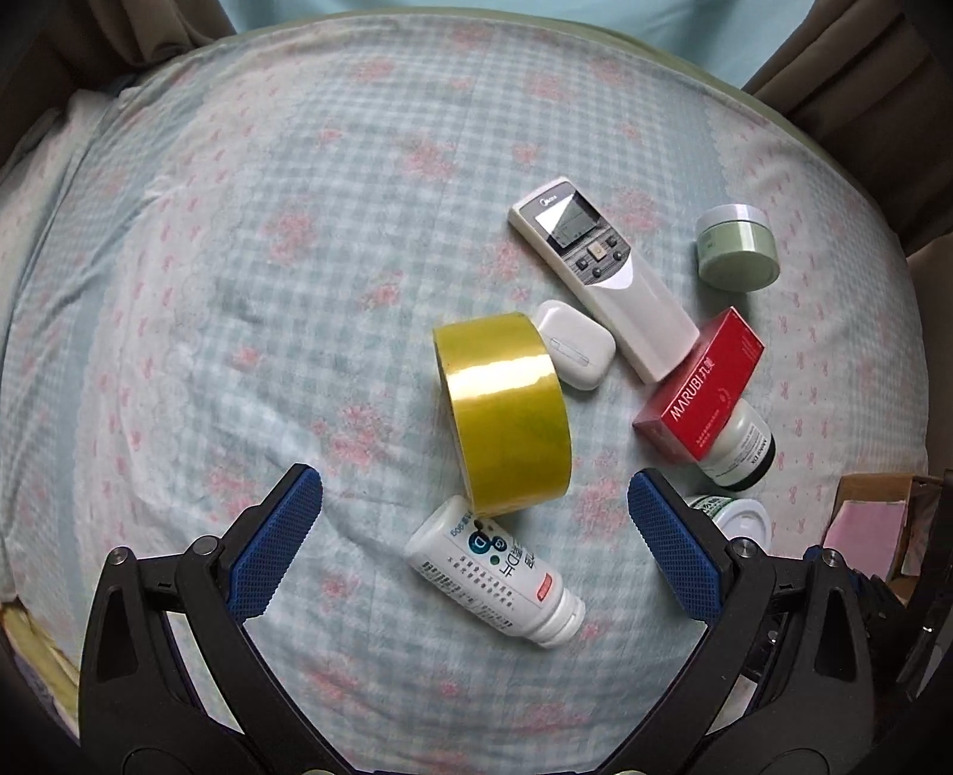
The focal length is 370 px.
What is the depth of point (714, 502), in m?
0.18
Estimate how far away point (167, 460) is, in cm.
19.6
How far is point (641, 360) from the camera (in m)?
0.22
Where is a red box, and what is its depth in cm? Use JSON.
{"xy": [700, 388], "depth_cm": 19.5}
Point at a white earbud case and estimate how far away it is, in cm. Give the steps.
Location: (575, 345)
Opposite edges: (532, 318), (607, 371)
Size in pixels = √((607 - 532)² + (371 - 318)²) = 92 px
Real size ≈ 5.7 cm
Depth = focal length · real size / size in pixels = 370 · 5.7 / 92 = 22.9 cm
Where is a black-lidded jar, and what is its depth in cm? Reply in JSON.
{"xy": [741, 446], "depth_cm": 18.0}
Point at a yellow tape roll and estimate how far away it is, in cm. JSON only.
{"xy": [503, 412], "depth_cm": 13.5}
